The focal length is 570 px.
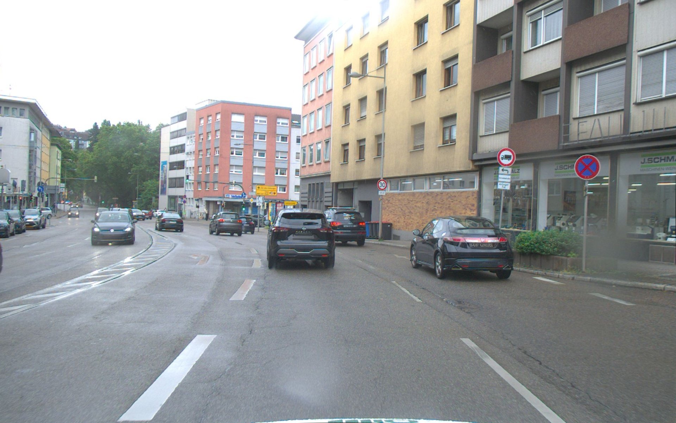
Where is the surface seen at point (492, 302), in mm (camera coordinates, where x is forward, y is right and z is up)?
(9842, 2582, -1561)

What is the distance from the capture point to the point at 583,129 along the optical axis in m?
19.8

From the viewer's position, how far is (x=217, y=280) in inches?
499

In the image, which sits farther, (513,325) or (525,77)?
(525,77)

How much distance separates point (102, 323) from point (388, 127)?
93.8 ft

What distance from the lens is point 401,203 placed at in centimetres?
3424

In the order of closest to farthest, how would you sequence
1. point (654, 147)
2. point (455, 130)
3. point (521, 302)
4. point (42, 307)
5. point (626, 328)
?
point (626, 328), point (42, 307), point (521, 302), point (654, 147), point (455, 130)

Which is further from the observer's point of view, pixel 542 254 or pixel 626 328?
pixel 542 254

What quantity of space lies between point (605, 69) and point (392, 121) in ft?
54.2

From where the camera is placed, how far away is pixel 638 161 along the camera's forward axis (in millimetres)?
18085

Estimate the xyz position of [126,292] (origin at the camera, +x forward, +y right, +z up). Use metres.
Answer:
(10.77, -4.10, -1.52)

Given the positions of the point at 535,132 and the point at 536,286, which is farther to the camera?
the point at 535,132

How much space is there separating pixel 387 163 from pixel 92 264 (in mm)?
21891

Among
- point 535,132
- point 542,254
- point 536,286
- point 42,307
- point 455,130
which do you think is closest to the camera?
point 42,307

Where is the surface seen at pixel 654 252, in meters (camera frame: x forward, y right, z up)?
(17.29, 9.46, -1.27)

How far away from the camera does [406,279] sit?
43.6 feet

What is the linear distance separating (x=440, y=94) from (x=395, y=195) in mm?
7708

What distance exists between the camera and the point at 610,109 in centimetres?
1895

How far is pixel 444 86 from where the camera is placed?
29.1 metres

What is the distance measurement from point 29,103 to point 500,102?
247ft

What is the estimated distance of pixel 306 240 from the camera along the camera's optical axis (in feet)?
48.3

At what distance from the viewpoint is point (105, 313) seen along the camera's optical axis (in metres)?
8.49

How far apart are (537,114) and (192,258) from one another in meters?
14.8
